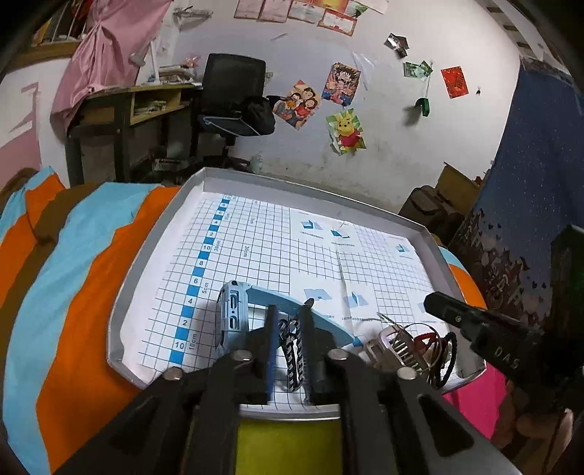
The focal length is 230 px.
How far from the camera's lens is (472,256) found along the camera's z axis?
81.2 cm

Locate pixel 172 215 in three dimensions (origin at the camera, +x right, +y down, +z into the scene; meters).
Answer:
(-0.114, -0.039, 0.196)

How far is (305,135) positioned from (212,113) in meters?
0.814

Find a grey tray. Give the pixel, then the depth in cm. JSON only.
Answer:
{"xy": [153, 252], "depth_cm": 16.5}

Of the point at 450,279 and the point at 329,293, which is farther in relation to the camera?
the point at 450,279

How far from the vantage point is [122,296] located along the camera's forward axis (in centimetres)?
12.2

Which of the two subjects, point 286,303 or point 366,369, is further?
point 286,303

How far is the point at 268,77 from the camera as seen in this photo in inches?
52.43

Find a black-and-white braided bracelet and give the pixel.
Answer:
[291,365]

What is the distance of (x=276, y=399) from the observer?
0.130 m

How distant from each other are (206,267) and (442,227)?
4.101ft

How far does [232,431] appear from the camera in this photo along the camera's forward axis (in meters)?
0.044

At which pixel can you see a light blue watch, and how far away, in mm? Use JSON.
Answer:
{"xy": [234, 314], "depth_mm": 127}

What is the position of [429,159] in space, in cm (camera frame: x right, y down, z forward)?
(142.5, -95.9, 179.5)

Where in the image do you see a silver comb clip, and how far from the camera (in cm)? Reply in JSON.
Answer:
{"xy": [402, 347], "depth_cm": 15.4}

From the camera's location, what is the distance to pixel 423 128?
1.593m

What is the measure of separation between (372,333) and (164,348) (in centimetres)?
17.3

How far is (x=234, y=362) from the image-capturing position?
0.071 metres

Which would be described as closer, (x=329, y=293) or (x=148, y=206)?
(x=329, y=293)

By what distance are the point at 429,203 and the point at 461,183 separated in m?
0.324

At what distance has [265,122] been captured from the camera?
1.163m
